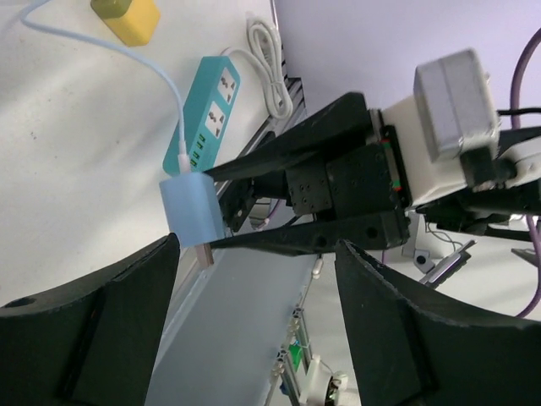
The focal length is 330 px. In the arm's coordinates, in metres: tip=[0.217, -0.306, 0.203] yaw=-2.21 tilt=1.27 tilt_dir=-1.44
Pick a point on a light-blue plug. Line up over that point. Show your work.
Light-blue plug: pixel (188, 194)
Spot straight below the gripper: (6, 210)
Error right in the picture: about 0.025 m
Error up in the picture: about 0.017 m
Picture right, in the arm's axes = (cos(yaw), sin(yaw)) = (cos(-2.21), sin(-2.21)) = (-0.597, -0.803)
Picture up, in the arm's axes = (-sin(yaw), cos(yaw)) = (0.803, -0.597)
Move = error right * picture right + error up * picture up = 0.025 * (-0.597, -0.803) + 0.017 * (0.803, -0.597) = (-0.001, -0.030) m
New position = tip + move = (0.217, -0.306) + (-0.001, -0.030) = (0.216, -0.336) m
Length of the move = sqrt((-0.001)^2 + (-0.030)^2) = 0.030 m
Lined up before moving (within 0.02 m)? 0.030 >= 0.02, so no
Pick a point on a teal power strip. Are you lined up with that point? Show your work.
Teal power strip: pixel (209, 103)
Spot straight below the gripper: (6, 210)
Error right in the picture: about 0.200 m
Error up in the picture: about 0.096 m
Picture right, in the arm's axes = (cos(yaw), sin(yaw)) = (cos(-2.21), sin(-2.21)) = (-0.597, -0.803)
Picture up, in the arm's axes = (-sin(yaw), cos(yaw)) = (0.803, -0.597)
Move = error right * picture right + error up * picture up = 0.200 * (-0.597, -0.803) + 0.096 * (0.803, -0.597) = (-0.042, -0.218) m
New position = tip + move = (0.217, -0.306) + (-0.042, -0.218) = (0.175, -0.524) m
Length of the move = sqrt((-0.042)^2 + (-0.218)^2) = 0.222 m
Lined up (within 0.02 m)? 0.222 >= 0.02, so no
